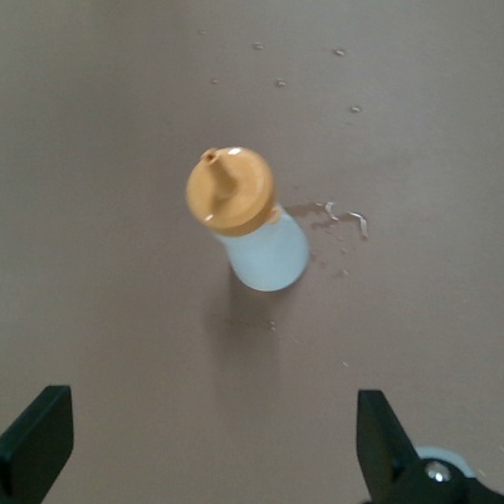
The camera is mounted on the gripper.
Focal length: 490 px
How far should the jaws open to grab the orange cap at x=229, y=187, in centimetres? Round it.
5 cm
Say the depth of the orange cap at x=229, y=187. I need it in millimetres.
272 mm
